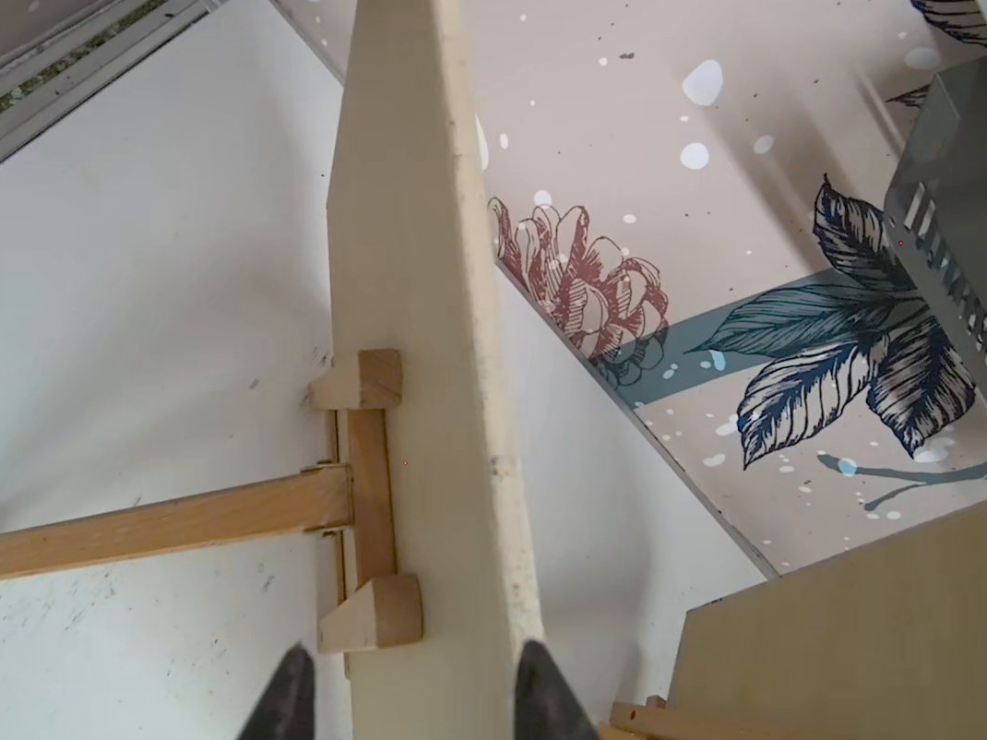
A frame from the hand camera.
lateral correction for the hinged light-wood strut near <145, 531>: Left
end effector approach distance the hinged light-wood strut near <145, 531>: 13 centimeters
